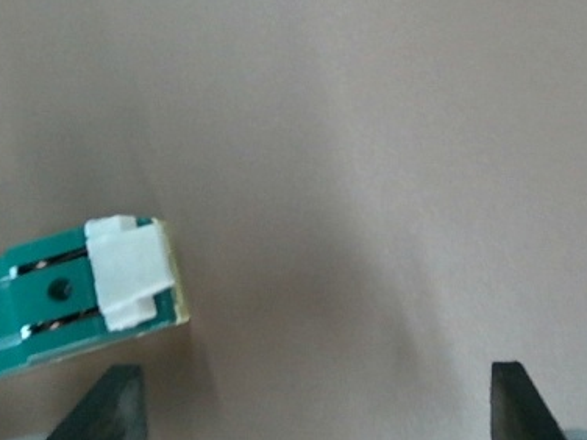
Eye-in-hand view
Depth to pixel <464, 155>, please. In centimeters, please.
Its depth is about 26.4 cm.

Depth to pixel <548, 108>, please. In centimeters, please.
Roughly 26.3 cm.

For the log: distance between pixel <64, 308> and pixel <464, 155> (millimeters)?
Just about 172 mm.

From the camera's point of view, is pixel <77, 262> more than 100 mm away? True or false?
true

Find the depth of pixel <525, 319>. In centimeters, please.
That's 25.4 cm.

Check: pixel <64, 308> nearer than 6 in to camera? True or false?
false

